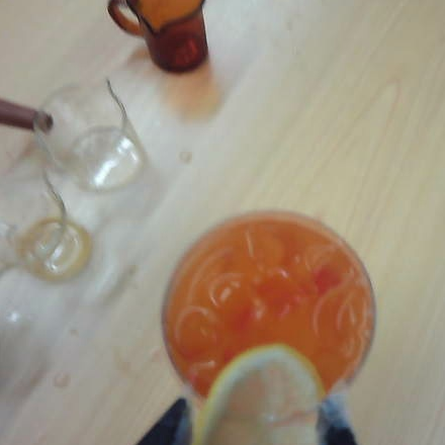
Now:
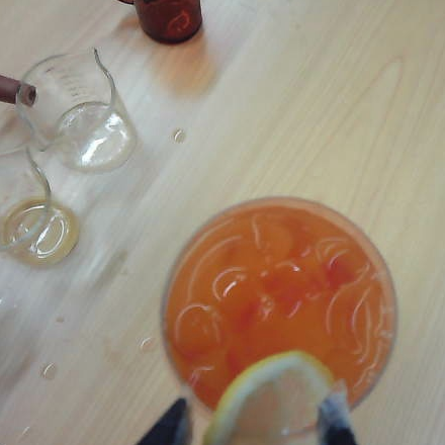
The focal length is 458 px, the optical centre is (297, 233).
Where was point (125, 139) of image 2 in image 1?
[136, 161]
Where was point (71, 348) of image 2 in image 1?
[84, 359]
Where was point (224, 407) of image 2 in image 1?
[214, 391]
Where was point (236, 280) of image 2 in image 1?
[231, 286]
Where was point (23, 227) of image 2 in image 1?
[40, 244]
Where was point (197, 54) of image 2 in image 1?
[203, 81]
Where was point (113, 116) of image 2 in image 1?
[124, 140]
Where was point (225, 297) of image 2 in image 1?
[221, 302]
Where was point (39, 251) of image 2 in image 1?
[54, 266]
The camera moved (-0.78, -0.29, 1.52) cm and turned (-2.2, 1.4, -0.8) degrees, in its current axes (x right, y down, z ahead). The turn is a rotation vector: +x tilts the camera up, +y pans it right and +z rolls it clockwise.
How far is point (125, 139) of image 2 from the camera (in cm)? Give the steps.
In image 1: (136, 161)
Lens distortion: small
With the camera's turn undone = (136, 161) rotated by (2.2, -1.4, 0.8) degrees = (123, 140)
Disparity in x = 123 - 125 = -2 px, too small to triangulate
Depth ≈ 34.6 cm
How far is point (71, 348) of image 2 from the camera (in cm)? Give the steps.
In image 1: (84, 359)
Lens distortion: small
With the camera's turn undone = (84, 359) rotated by (2.2, -1.4, 0.8) degrees = (71, 339)
Disparity in y = 339 - 348 = -9 px, too small to triangulate
Depth ≈ 30.2 cm
